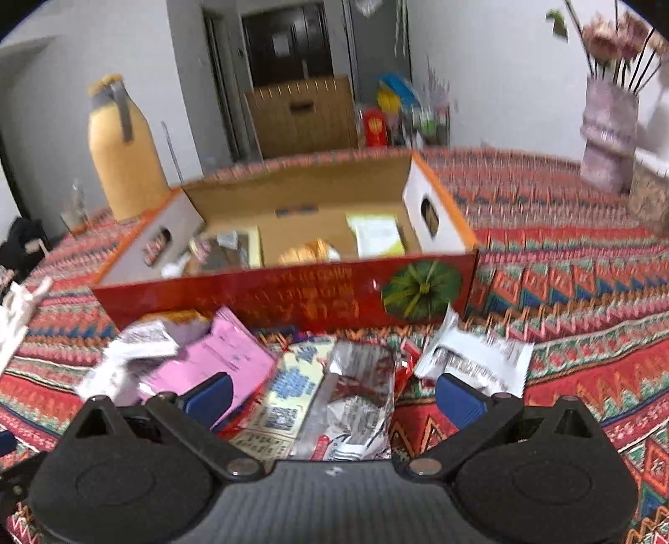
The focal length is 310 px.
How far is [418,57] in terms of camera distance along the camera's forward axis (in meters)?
1.940

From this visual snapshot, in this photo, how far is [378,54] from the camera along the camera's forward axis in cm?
215.6

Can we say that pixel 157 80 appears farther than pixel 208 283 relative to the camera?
Yes

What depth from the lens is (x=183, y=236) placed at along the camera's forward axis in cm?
37.1

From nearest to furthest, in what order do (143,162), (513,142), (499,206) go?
(499,206)
(143,162)
(513,142)

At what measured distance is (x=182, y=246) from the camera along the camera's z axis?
0.366 metres

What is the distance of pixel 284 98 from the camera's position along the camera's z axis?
954 mm

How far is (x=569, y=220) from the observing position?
0.343 meters

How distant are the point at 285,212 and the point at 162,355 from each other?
28.8 centimetres

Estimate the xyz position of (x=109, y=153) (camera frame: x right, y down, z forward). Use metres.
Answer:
(-0.431, -0.282, 0.426)

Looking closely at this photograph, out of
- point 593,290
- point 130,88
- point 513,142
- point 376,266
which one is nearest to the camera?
point 376,266

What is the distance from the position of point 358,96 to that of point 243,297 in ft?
9.721

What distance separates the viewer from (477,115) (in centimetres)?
124.8

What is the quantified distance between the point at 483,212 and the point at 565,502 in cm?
39.8

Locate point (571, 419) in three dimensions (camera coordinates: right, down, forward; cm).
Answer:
(7.0, 3.5, 6.8)

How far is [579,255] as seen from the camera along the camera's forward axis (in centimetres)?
28.3

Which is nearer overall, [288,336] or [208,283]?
[208,283]

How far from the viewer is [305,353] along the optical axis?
0.184 meters

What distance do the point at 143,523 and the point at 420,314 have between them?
0.218 metres

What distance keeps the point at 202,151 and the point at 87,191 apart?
150.9cm

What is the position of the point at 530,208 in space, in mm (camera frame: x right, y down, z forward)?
(281, -135, 372)

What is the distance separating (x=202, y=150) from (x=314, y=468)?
10.104 ft

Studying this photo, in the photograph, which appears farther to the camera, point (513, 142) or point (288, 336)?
point (513, 142)
